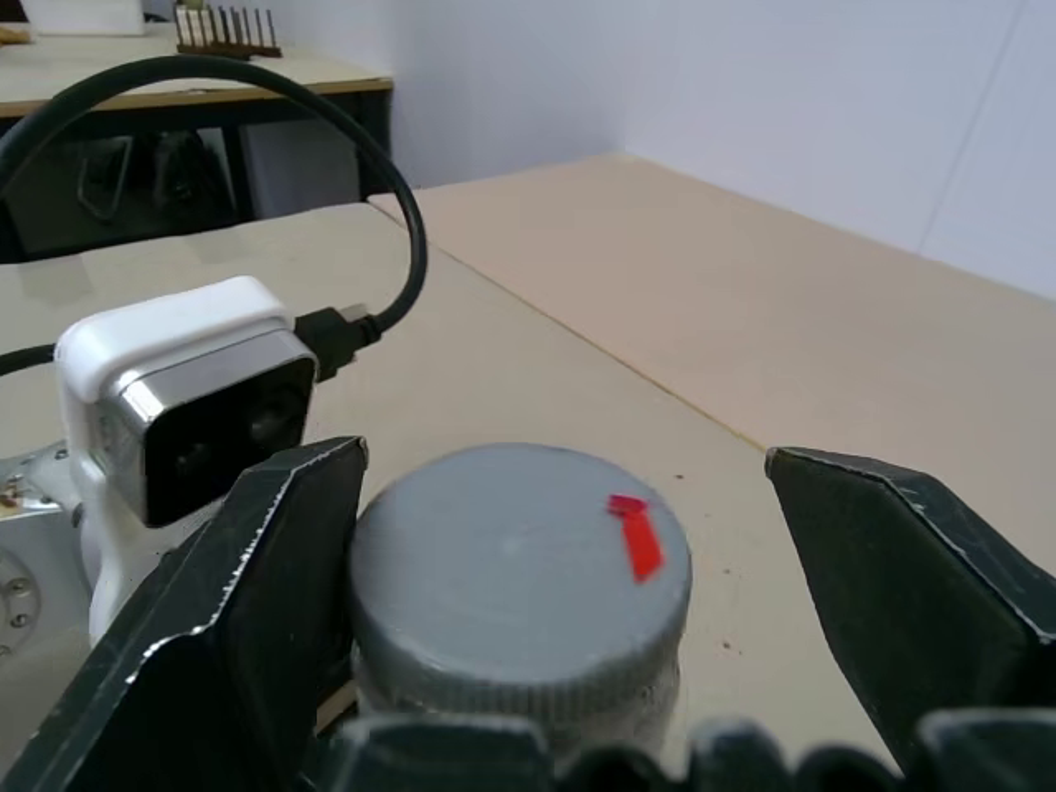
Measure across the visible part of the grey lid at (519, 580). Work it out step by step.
Actual span ≈ 4.2 cm
Endpoints: (351, 565), (688, 596)
Span in pixels = √((688 - 351)² + (596 - 565)²) = 338 px
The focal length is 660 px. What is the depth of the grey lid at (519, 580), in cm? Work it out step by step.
Distance = focal length · actual span / span in pixels = 660 · 4.2 / 338 = 8.2 cm
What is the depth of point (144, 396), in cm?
11.5
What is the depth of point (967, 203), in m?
0.596
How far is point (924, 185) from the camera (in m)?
0.619
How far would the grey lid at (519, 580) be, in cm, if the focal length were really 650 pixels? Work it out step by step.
Distance = focal length · actual span / span in pixels = 650 · 4.2 / 338 = 8.1 cm
